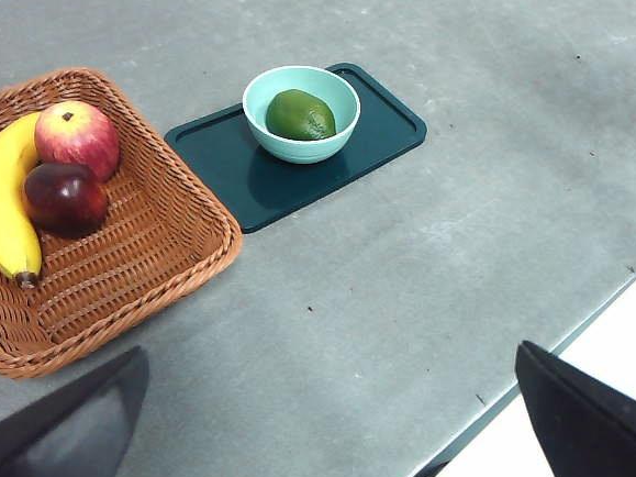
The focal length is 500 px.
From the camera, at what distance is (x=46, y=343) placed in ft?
1.299

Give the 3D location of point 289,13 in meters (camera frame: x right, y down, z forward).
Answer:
(-0.040, -0.321, 0.715)

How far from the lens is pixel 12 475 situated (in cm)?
7.9

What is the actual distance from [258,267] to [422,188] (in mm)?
198

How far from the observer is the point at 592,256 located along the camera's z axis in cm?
49.2

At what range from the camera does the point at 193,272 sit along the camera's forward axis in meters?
0.384

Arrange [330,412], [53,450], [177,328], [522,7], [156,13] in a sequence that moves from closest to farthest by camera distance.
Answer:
[53,450]
[330,412]
[177,328]
[156,13]
[522,7]

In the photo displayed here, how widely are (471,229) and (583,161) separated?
7.26 inches

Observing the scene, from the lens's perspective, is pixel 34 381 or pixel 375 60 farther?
pixel 375 60

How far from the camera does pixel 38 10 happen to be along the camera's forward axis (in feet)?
2.233

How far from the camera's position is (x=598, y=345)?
0.436 metres

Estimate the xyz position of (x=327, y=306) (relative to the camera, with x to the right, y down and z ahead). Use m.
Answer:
(0.009, 0.060, 0.443)

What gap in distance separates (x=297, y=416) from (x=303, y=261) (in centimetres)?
14.3

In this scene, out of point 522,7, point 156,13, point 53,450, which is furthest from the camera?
point 522,7

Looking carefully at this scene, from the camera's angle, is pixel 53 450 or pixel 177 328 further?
pixel 177 328

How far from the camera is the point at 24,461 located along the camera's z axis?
82 mm

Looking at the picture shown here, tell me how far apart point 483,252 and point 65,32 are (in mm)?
588

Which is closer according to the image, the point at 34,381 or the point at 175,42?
the point at 34,381

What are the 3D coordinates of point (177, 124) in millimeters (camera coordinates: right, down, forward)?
(-158, -128, 569)

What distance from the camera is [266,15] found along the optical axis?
70.8 cm

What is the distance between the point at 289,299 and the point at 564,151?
0.377 meters

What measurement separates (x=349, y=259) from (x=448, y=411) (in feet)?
0.522

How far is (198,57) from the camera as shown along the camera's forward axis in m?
0.643
